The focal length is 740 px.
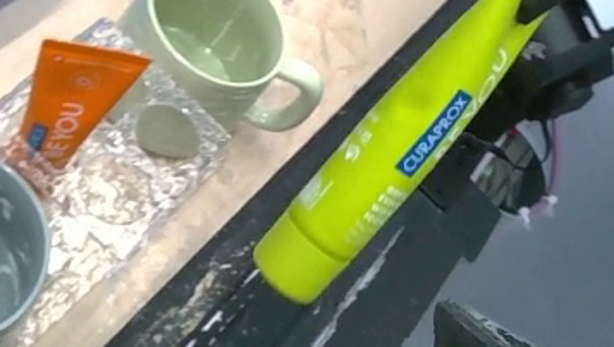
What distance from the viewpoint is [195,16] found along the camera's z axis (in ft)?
1.580

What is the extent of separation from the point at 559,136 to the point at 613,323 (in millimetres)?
176

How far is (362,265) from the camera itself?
0.522 metres

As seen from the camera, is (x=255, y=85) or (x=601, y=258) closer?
(x=255, y=85)

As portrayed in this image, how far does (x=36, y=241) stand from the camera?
33.4cm

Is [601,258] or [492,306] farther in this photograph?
[601,258]

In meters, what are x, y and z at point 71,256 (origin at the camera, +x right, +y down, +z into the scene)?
(-0.135, 0.048, 0.412)

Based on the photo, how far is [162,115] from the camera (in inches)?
15.69

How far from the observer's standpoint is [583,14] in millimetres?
514

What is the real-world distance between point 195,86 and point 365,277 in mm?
193

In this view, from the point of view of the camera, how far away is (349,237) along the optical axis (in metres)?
0.250

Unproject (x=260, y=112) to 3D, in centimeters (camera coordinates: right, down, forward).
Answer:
(-3.2, -4.0, 49.7)

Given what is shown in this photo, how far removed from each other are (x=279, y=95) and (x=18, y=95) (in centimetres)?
19.6

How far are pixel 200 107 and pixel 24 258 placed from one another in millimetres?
127

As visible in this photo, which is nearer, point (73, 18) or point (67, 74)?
point (67, 74)

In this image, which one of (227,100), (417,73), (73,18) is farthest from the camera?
(73,18)

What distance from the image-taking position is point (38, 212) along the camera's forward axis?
1.077ft

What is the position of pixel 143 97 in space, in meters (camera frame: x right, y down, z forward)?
(-0.087, -0.040, 0.389)

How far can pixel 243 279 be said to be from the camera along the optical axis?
0.476 m

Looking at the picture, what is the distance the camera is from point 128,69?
31.4 centimetres

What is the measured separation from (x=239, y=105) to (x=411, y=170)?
0.213 metres

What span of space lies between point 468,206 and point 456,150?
0.048 m

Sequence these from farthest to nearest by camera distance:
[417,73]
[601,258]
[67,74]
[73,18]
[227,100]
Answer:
[601,258] > [73,18] > [227,100] > [67,74] > [417,73]
